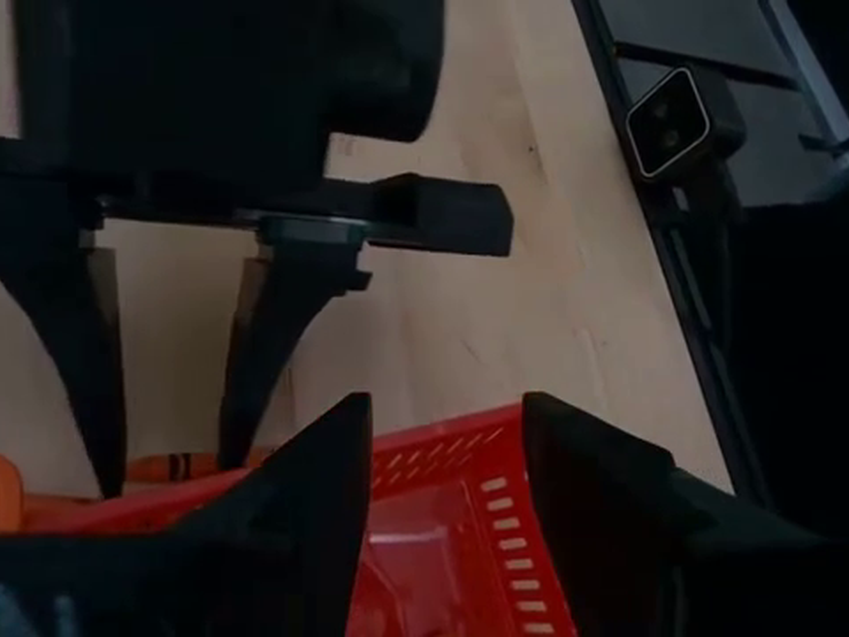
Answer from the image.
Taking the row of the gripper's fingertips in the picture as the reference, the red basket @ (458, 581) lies below it.
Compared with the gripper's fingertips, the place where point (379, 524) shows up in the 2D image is lower.
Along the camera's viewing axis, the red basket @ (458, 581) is 20.7 centimetres out.
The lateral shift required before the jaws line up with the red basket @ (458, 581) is 0.9 centimetres right.
